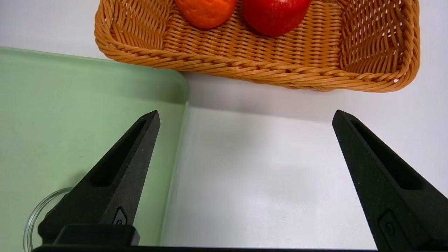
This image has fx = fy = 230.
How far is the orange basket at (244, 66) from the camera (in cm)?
20.4
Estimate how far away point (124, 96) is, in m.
0.289
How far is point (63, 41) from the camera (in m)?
0.308
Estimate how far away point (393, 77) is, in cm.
19.0
